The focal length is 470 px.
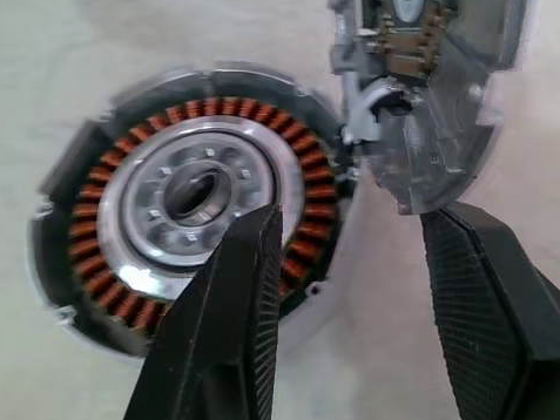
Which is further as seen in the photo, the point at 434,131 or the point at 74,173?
the point at 74,173

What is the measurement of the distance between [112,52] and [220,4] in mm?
54

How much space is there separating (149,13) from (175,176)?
0.116 metres

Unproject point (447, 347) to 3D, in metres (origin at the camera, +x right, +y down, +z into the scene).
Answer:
(0.030, 0.025, 0.083)

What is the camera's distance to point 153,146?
145 millimetres

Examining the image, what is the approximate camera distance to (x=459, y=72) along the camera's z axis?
0.069m

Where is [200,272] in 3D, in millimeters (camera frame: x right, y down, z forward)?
(-12, 10, 74)

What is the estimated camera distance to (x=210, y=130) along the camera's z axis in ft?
0.481

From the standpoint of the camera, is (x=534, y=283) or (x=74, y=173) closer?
(x=534, y=283)

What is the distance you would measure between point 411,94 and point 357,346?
74 millimetres

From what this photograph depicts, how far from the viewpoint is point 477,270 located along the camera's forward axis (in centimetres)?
6.9

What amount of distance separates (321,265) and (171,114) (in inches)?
2.71

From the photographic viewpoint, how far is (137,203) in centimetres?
13.9

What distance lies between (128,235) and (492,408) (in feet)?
0.342

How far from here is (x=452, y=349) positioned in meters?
0.080

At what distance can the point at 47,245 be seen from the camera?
0.132 meters

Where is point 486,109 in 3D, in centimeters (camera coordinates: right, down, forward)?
(2.8, -1.4, 6.1)

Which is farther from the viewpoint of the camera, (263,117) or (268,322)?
(263,117)

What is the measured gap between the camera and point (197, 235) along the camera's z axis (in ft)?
0.444

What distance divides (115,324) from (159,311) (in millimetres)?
11

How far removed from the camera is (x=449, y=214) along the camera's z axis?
0.087m
